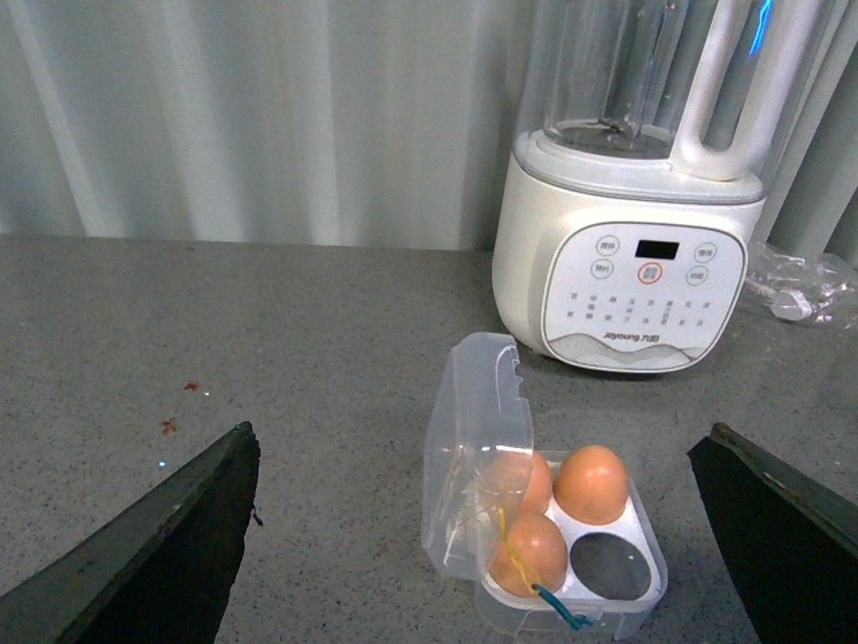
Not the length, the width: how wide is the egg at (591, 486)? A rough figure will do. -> Probably around 4 cm.
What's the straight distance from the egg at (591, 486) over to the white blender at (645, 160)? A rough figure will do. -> About 27 cm, straight-line.
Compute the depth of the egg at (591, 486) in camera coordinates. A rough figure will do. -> I'd estimate 31 cm.
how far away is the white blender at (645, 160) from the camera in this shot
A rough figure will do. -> Close to 43 cm.
